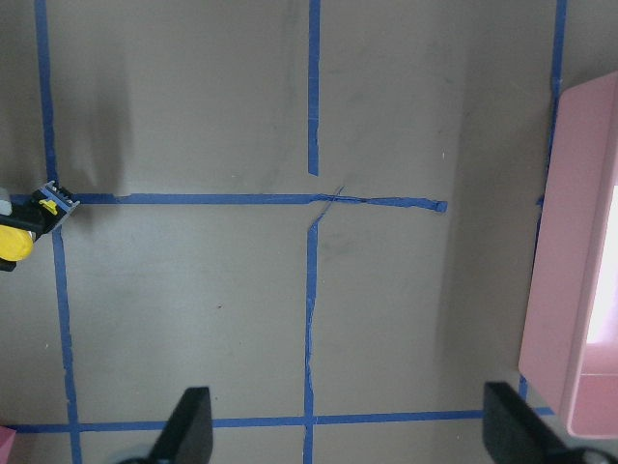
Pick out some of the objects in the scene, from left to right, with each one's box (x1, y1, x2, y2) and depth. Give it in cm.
1. pink plastic bin: [0, 426, 15, 464]; 44.5 cm
2. blue tape: [3, 424, 70, 434]; 45.5 cm
3. blue tape: [35, 0, 59, 181]; 39.0 cm
4. blue tape: [52, 228, 82, 464]; 42.6 cm
5. blue tape: [73, 193, 447, 213]; 42.0 cm
6. blue tape: [78, 421, 166, 432]; 46.3 cm
7. blue tape: [213, 417, 305, 428]; 47.4 cm
8. blue tape: [303, 187, 343, 464]; 44.1 cm
9. blue tape: [308, 0, 321, 176]; 41.2 cm
10. blue tape: [316, 410, 483, 425]; 49.0 cm
11. pink plastic bin: [520, 72, 618, 438]; 39.3 cm
12. blue tape: [551, 0, 568, 97]; 42.6 cm

